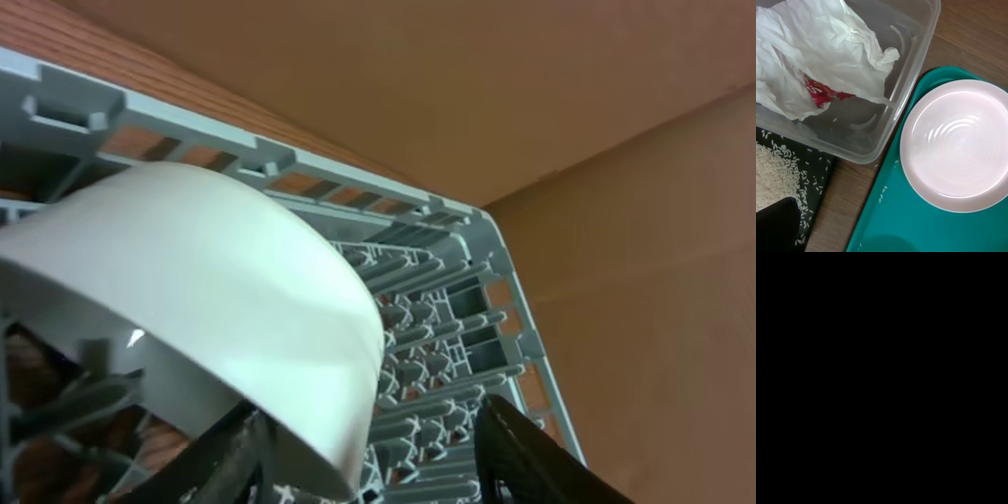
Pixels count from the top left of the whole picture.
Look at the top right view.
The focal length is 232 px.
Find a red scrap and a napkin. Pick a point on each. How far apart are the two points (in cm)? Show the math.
Red scrap: pixel (821, 90), depth ~ 25.9 cm
Napkin: pixel (811, 57), depth ~ 24.8 cm
Gap across the image ~ 3.4 cm
Depth gap = 25.9 - 24.8 = 1.1 cm
Distance = sqrt(gap across the image**2 + depth gap**2) = sqrt(3.4**2 + 1.1**2) = 3.6 cm
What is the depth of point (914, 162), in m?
0.329
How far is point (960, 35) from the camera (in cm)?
32.9
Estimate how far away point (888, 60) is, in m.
0.282
